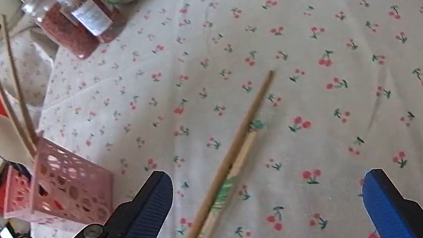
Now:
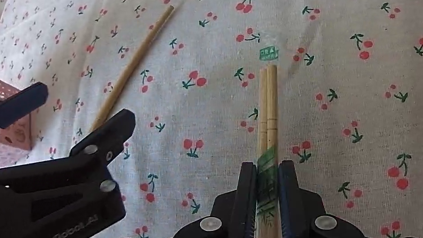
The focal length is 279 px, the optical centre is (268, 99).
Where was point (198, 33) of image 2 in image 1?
[292, 87]
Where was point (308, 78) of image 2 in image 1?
[390, 107]
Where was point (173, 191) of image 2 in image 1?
[301, 215]
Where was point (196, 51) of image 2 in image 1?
[294, 101]
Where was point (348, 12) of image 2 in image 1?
[405, 54]
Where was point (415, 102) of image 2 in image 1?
out of view
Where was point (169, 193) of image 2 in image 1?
[297, 218]
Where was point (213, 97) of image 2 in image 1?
[320, 134]
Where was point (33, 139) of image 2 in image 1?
[122, 199]
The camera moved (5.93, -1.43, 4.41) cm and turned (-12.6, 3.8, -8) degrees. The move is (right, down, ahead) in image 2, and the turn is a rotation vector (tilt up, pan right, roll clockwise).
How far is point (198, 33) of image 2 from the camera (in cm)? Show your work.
In image 1: (292, 87)
Lens distortion: small
Without the rotation = (292, 87) rotated by (12.6, -3.8, 8) degrees = (280, 27)
Shift in x = 280 − 198 = 82 px
Pixels from centre = 280 − 268 = 12 px
Depth = (focal length × move right − pixels from centre × move ahead) ÷ shift = (279 × 5.93 − 12 × 4.41) ÷ 82 = (1654.47 − 52.92) ÷ 82 = 1601.55 ÷ 82 = 19.5 cm
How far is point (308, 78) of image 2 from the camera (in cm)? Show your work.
In image 1: (390, 107)
Lens distortion: too large to triangulate
Estimated depth ≈ 16.1 cm
